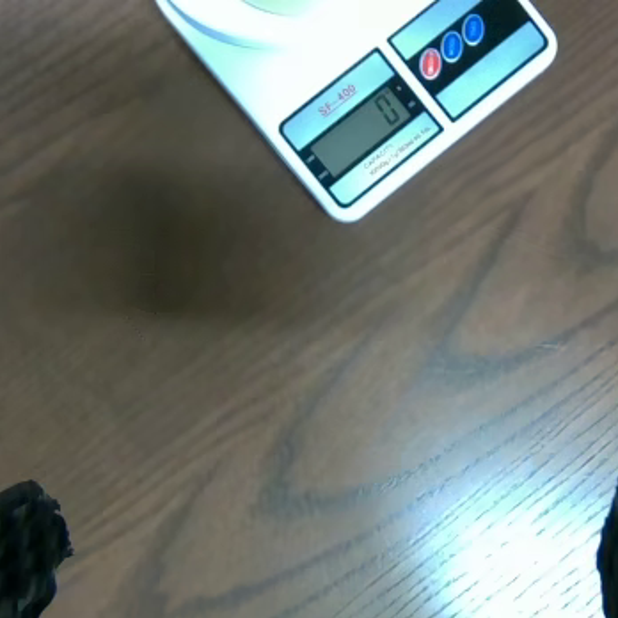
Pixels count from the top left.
Find the offset of the scale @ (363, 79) from the fingertip point, expressed in the gripper frame. Answer: About 0.015 m to the right, 0.053 m up and 0.250 m forward.
